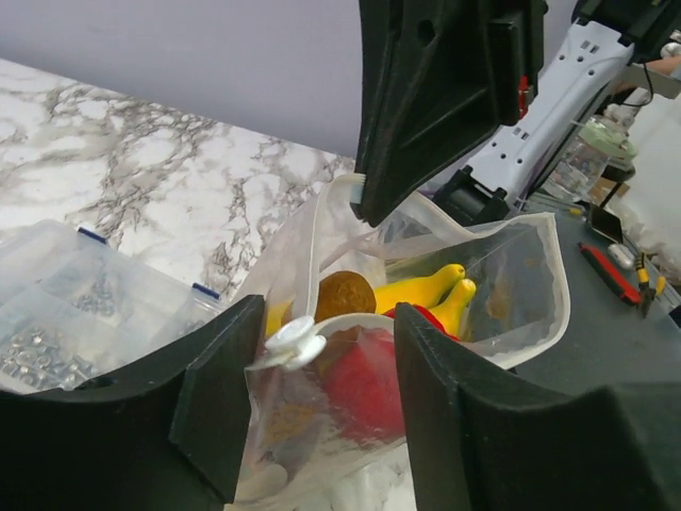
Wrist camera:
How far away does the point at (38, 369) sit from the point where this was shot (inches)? around 12.3in
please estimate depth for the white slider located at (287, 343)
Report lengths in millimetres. around 119mm
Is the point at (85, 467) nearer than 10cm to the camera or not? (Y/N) Y
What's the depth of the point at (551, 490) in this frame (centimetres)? around 4.5cm
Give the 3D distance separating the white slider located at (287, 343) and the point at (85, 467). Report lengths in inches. around 2.6in
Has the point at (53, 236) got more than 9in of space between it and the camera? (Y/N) Y
